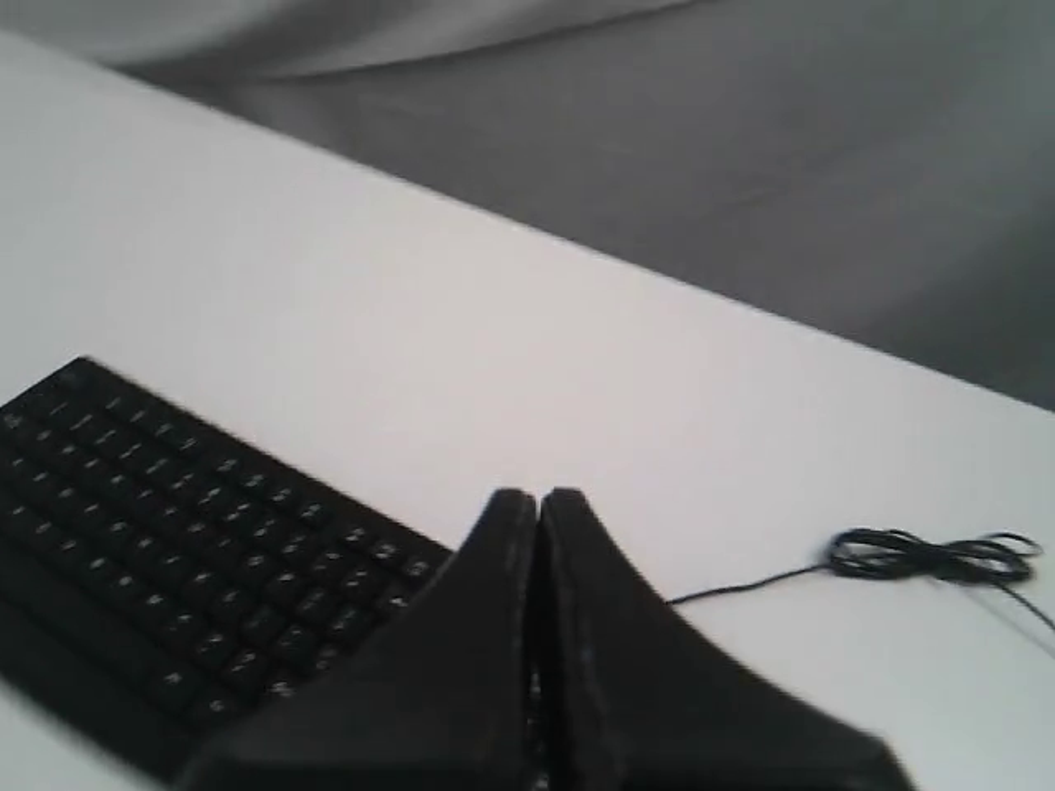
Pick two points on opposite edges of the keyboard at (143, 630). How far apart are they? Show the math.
Physical size ~ 15.6 cm
Edges: (88, 735), (244, 443)
Apparent size = sqrt((244 - 88)**2 + (735 - 443)**2) = 331 px
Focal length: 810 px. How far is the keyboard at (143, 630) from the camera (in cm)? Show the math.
Distance from the camera = focal length * physical size / apparent size = 810 * 15.6 / 331 = 38.2 cm
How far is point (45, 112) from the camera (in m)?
0.756
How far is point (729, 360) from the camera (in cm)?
58.3
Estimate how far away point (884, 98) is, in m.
0.936
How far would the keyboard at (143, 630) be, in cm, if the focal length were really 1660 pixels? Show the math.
Distance from the camera = focal length * physical size / apparent size = 1660 * 15.6 / 331 = 78.2 cm
